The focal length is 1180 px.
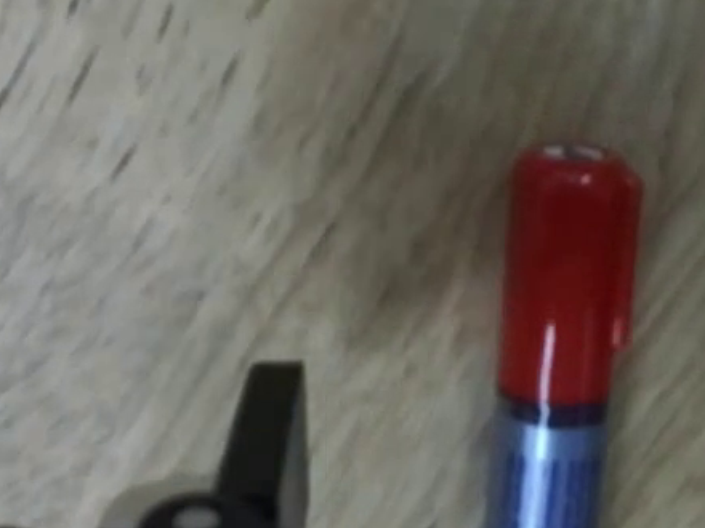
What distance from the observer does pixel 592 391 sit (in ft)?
0.560

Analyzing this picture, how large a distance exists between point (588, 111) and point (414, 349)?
0.151ft

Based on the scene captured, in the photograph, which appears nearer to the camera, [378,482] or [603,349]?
[603,349]

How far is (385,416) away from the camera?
18.9cm

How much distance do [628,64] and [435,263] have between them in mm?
42

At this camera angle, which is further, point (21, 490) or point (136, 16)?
point (21, 490)

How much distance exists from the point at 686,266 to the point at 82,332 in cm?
9.4

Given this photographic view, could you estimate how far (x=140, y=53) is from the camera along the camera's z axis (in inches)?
6.58

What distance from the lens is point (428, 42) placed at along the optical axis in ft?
0.555

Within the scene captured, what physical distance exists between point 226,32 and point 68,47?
0.022 m

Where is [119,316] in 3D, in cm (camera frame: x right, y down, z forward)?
(-3.5, 0.8, 18.0)

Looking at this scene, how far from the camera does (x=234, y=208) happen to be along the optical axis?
0.576 feet

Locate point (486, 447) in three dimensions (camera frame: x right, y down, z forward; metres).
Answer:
(0.022, 0.030, 0.192)

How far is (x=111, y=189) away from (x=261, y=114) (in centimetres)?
2.5

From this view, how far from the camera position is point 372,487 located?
19.3 cm

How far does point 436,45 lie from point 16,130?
61 millimetres

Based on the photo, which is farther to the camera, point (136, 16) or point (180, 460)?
point (180, 460)

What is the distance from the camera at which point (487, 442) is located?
192 millimetres

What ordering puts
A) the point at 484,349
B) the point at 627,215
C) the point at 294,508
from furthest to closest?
1. the point at 484,349
2. the point at 627,215
3. the point at 294,508

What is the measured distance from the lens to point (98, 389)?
18.4 centimetres

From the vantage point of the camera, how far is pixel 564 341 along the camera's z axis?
168mm

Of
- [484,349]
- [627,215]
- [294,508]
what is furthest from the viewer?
[484,349]

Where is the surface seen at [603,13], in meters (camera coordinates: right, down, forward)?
(0.037, -0.036, 0.169)
